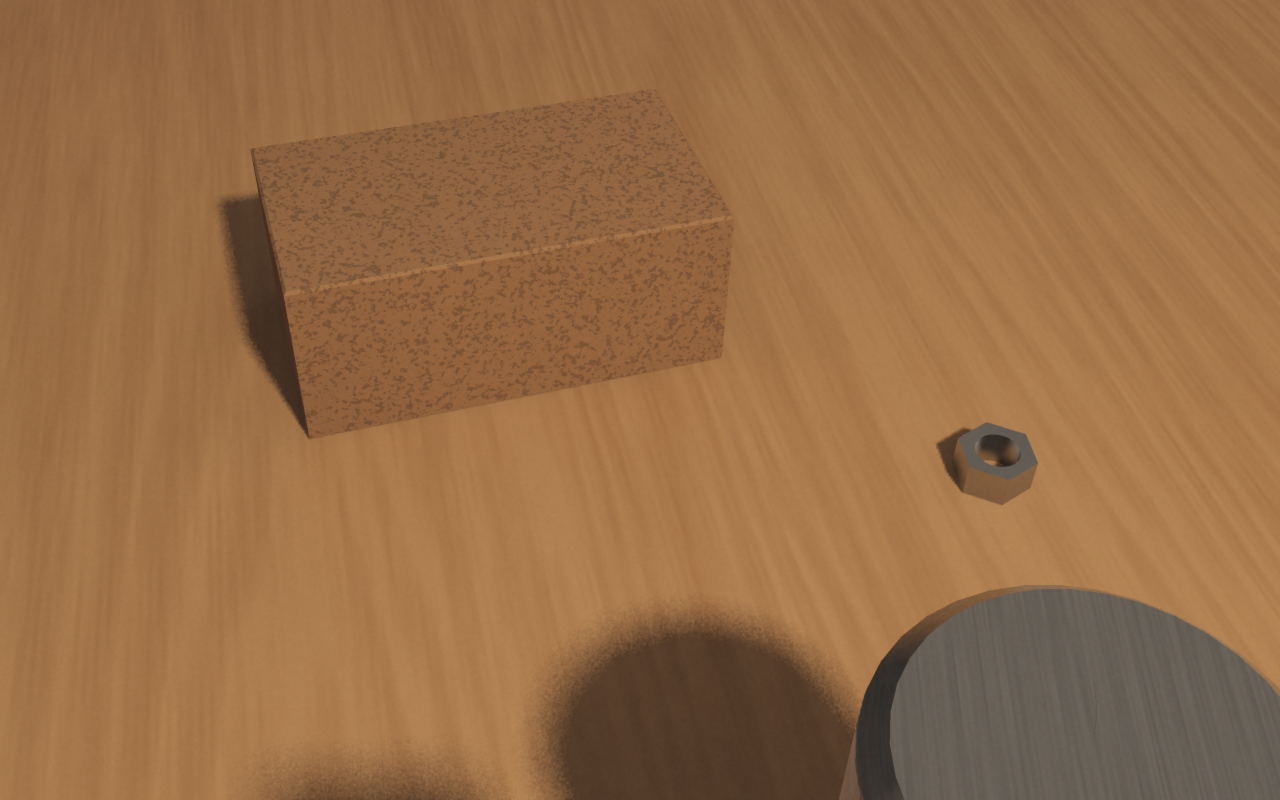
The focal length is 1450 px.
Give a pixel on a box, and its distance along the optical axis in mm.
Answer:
(492, 257), 381 mm

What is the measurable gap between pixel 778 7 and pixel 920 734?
44.4 cm

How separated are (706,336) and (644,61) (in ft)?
0.568

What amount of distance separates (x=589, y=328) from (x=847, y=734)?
0.136 meters

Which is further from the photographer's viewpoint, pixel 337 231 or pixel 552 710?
pixel 337 231

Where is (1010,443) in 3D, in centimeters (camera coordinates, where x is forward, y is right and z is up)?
(39.9, 10.2, -1.2)

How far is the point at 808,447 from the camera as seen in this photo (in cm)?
40.8

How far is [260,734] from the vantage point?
1.099 ft

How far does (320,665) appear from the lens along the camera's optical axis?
349mm

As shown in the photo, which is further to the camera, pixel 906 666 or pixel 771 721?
pixel 771 721

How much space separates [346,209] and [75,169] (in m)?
0.153

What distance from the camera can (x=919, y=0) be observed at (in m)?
0.598

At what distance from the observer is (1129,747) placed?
0.643ft

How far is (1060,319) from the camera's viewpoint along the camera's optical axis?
45.2 centimetres

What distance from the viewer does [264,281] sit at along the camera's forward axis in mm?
454

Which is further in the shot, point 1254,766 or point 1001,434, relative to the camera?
point 1001,434

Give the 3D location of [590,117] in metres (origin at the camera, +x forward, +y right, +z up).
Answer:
(0.431, -0.015, 0.084)

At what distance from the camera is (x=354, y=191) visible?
1.314ft
